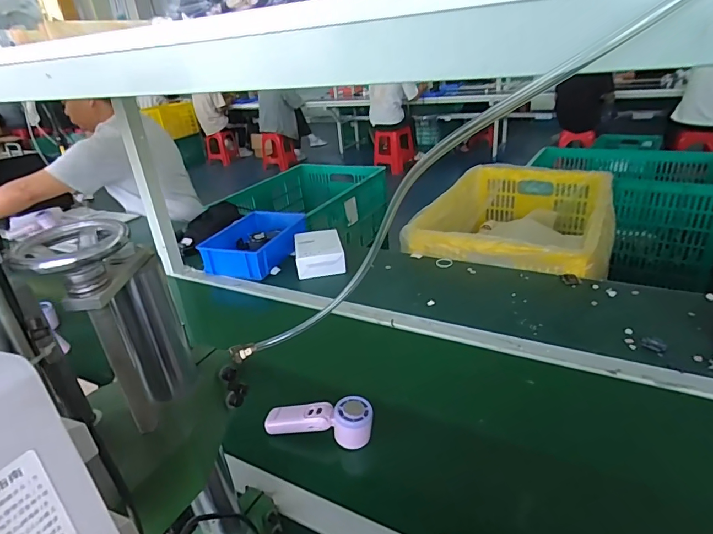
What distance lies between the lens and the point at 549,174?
1.47 m

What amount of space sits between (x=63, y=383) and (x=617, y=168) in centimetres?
246.5

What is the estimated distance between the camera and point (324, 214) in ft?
4.89

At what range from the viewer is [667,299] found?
90.0cm

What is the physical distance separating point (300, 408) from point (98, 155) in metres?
1.41

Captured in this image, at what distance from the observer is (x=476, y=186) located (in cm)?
160.8

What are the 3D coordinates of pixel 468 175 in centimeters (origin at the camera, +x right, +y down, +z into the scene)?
(40.5, -33.3, 158.1)

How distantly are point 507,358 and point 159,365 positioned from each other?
0.61m

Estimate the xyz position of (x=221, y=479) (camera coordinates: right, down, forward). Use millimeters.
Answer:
(-137, 215, 440)

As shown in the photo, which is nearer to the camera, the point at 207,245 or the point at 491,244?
the point at 491,244

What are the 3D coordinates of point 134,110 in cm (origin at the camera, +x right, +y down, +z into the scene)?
(-51.8, -36.4, 101.5)

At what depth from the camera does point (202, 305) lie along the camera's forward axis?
4.012 ft

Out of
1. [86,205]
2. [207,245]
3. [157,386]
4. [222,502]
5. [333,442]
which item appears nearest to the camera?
[157,386]

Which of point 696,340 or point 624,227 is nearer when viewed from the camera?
point 696,340

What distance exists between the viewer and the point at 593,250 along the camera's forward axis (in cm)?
101.6

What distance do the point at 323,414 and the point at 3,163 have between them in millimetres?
1615

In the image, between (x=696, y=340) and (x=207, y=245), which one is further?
(x=207, y=245)

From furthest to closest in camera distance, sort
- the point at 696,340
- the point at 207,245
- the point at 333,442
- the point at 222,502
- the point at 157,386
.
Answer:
1. the point at 207,245
2. the point at 696,340
3. the point at 333,442
4. the point at 222,502
5. the point at 157,386

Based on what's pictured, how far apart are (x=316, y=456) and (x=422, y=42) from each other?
0.59 meters

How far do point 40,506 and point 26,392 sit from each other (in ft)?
0.14

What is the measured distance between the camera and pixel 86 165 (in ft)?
5.24

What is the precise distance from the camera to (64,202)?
5.597 ft

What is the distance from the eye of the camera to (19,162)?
1.58m
